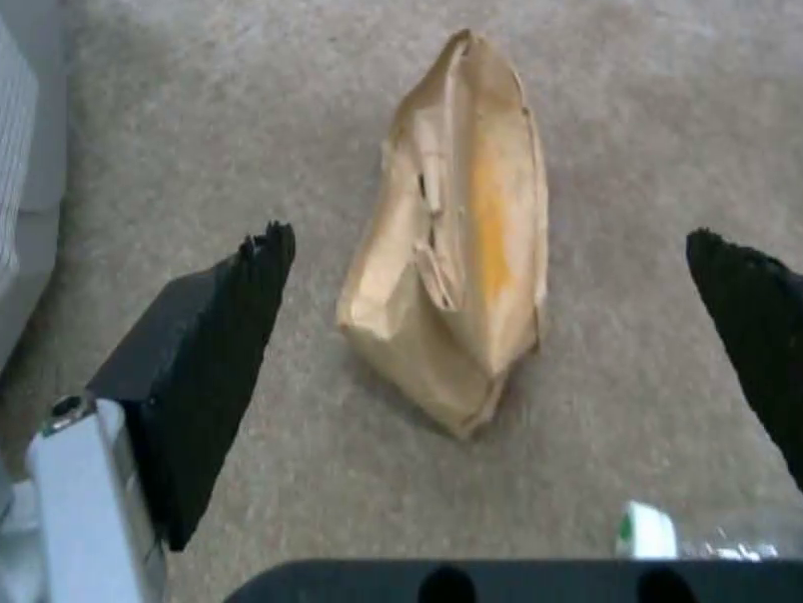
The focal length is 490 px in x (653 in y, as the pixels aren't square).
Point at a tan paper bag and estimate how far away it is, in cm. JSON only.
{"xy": [458, 232], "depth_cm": 23.0}
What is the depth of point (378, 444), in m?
0.241
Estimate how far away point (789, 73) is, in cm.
40.0
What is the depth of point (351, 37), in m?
0.347
